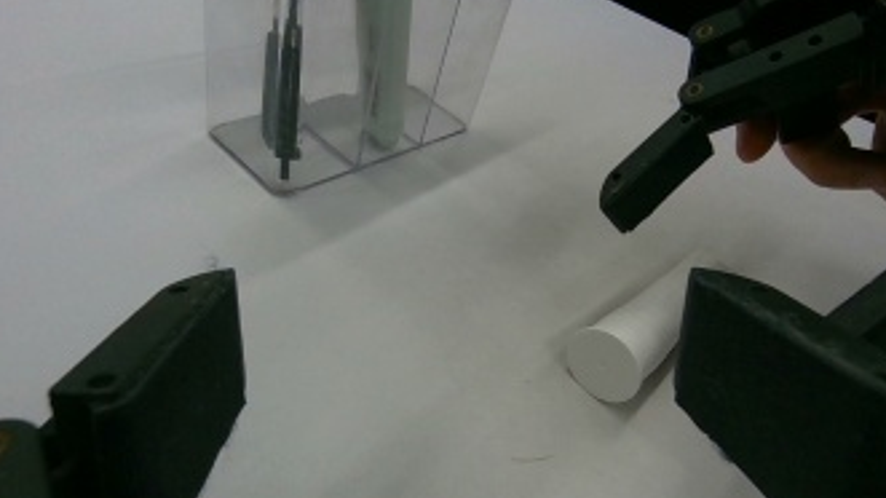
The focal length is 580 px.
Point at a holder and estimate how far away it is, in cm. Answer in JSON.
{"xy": [354, 22], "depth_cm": 20.8}
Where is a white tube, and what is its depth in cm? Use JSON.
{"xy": [616, 349], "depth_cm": 18.8}
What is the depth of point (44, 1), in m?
0.322
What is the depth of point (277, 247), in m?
0.221
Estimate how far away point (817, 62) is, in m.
0.167
